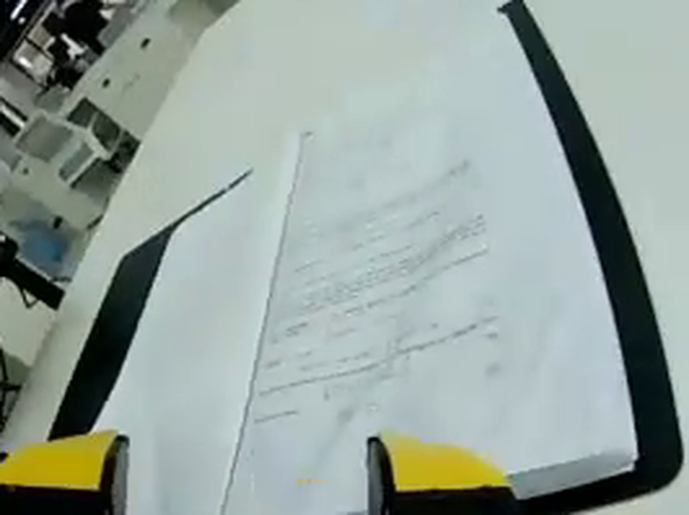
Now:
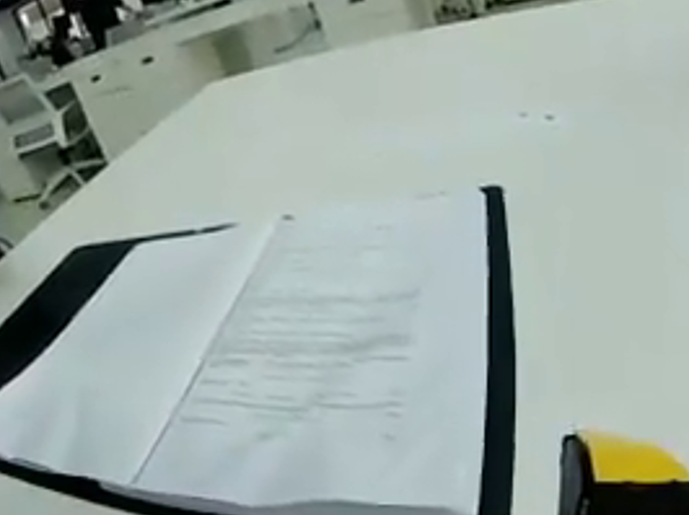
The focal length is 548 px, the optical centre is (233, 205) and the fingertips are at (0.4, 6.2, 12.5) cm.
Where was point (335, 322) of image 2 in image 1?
[390, 236]
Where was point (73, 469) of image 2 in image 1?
[163, 514]
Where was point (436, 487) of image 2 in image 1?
[573, 428]
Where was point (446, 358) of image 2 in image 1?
[533, 234]
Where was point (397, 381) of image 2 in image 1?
[482, 287]
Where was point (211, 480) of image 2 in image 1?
[301, 489]
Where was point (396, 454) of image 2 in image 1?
[510, 388]
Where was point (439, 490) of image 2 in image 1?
[577, 432]
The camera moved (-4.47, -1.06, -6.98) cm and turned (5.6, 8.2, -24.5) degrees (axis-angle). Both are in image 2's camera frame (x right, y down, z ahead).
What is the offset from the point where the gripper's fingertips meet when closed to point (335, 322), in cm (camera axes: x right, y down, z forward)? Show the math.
Match in image 1: (390, 236)
Lens distortion: small
Without the rotation = (390, 236) rotated by (-5.6, -8.2, 24.5) degrees = (274, 333)
Disparity in x = 274 - 335 = -61 px
Pixels from centre = 274 - 233 = 41 px
Depth = (focal length * move right - pixels from centre * move ahead) / disparity = (548 * (-4.47) - 41 * (-6.98)) / (-61) = (-2449.56 - (-286.18)) / (-61) = -2163.38 / (-61) = 35.5 cm
Right of the camera ~ 6.7 cm
Down from the camera ~ 7.8 cm
From the fingertips = (right, down, depth) - fingertips = (6.7, 7.8, 35.5) - (0.4, 6.2, 12.5) = (6.3, 1.6, 23.0) cm
Would closing now pinch that exact spot? no
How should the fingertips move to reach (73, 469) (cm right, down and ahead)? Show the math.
Match in image 1: (163, 514)
Lens distortion: large, but it mostly cancels out here
Without the rotation = (163, 514) rotated by (-5.6, -8.2, 24.5) degrees = (-73, 522)
Disparity in x = -73 - 73 = -146 px
Pixels from centre = -73 - 233 = -306 px
Depth = (focal length * move right - pixels from centre * move ahead) / disparity = (548 * (-4.47) - (-306) * (-6.98)) / (-146) = (-2449.56 - 2135.88) / (-146) = -4585.44 / (-146) = 31.4 cm
Right of the camera ~ -10.3 cm
Down from the camera ~ 17.1 cm
From the fingertips = (right, down, depth) - fingertips = (-10.3, 17.1, 31.4) - (0.4, 6.2, 12.5) = (-10.7, 10.9, 18.9) cm
Would closing now pinch that exact spot? no
